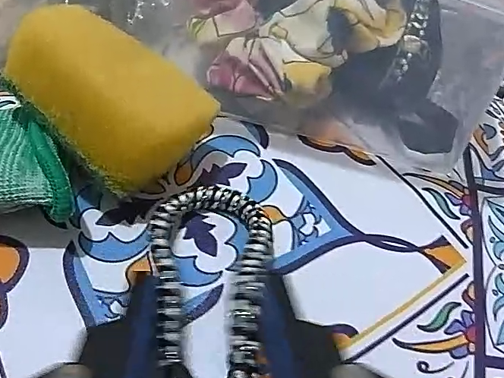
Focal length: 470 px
If the yellow sponge-like block at (130, 114) were pushed directly toward the centre of the photo, which way would it move in the image, right or left?
right
Does moving the yellow sponge-like block at (130, 114) to the image centre require increasing its x-coordinate?
yes
